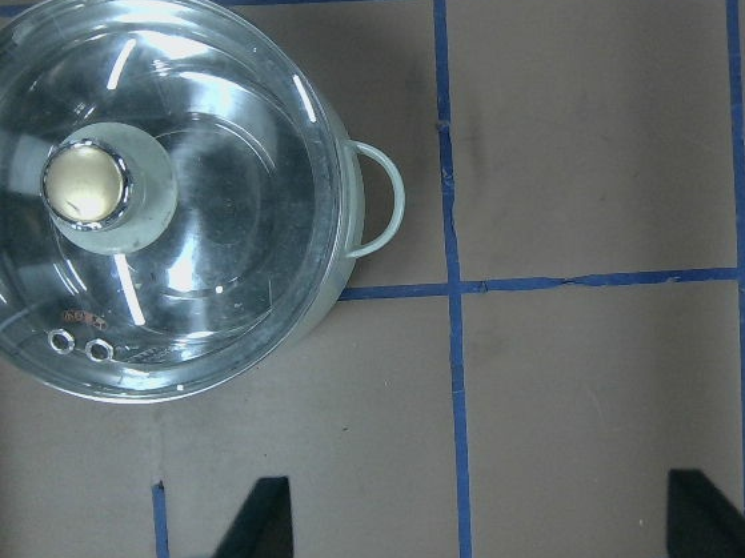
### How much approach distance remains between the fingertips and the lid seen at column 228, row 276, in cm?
28 cm

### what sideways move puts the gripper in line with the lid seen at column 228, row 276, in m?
0.15 m left

